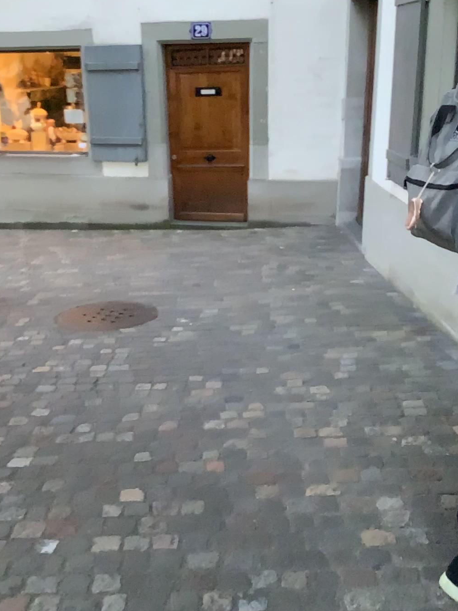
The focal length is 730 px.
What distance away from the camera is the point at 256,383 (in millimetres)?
3780

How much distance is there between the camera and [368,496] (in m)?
2.63

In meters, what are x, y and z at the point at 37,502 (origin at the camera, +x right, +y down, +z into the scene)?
(-0.71, 0.73, 2.69)

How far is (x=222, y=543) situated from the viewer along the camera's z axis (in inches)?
94.1

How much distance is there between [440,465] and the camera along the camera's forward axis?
2812mm

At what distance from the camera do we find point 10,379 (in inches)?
157

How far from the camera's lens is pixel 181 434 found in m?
3.22

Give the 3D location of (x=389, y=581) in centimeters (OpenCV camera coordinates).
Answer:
(47, 80, 217)

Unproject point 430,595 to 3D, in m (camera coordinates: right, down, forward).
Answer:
(0.57, 0.82, 2.11)

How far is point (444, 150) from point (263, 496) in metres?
1.45

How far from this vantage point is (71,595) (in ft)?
7.10

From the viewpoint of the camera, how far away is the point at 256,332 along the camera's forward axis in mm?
4631

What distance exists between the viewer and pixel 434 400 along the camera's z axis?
3.43 metres

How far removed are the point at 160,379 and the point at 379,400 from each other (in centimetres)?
114
